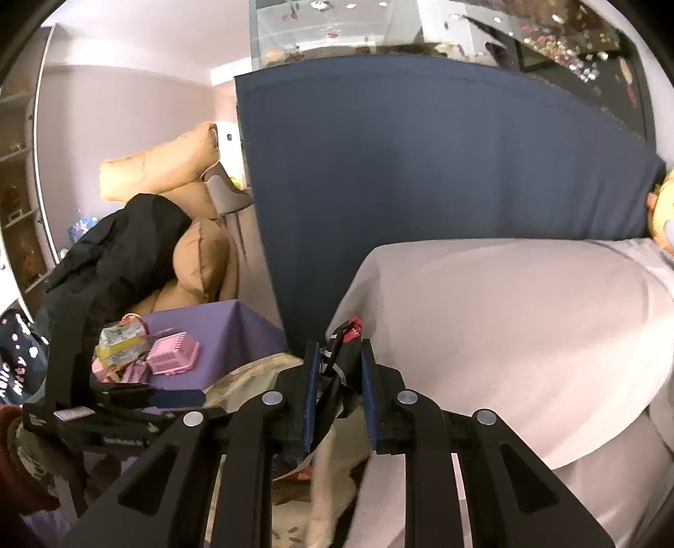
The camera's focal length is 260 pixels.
Guess how far point (242, 439) is from the lens. Measure in centimetres.
around 5.8 centimeters

Less than 80 centimeters between the lens and point (255, 293)? Answer yes or no.
no

Please determine whether point (206, 253) is closer to the camera than point (247, 273). Answer yes or no.
yes

